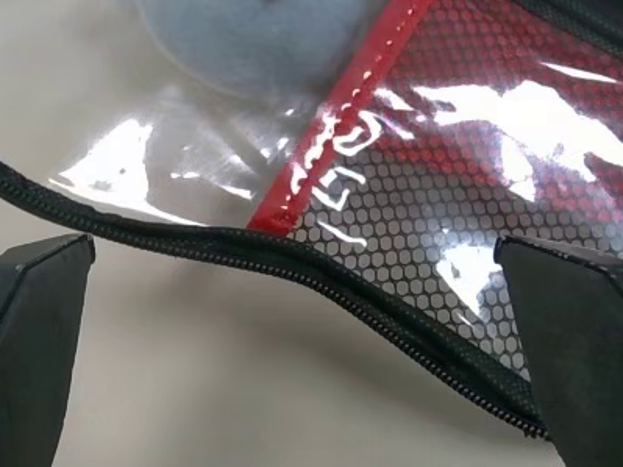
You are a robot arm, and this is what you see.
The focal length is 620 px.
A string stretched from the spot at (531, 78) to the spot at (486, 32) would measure 1.8 cm.
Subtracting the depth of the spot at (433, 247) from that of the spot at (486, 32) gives 2.9 cm.
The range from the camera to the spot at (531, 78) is 17.8 cm.
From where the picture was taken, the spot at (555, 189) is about 16.5 cm away.
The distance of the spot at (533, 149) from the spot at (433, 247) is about 4.3 cm.
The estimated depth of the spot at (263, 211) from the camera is 14.8 cm.
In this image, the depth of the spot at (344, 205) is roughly 15.3 cm.
